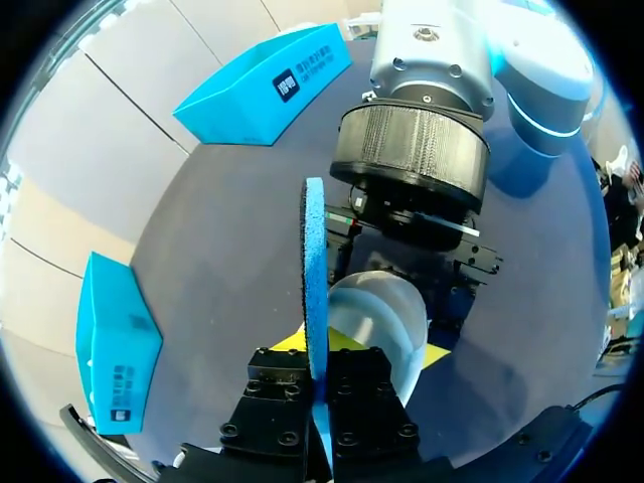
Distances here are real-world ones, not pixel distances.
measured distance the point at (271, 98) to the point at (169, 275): 37 cm
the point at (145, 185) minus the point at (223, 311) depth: 85 cm
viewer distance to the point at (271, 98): 30 cm
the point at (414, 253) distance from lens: 21 cm
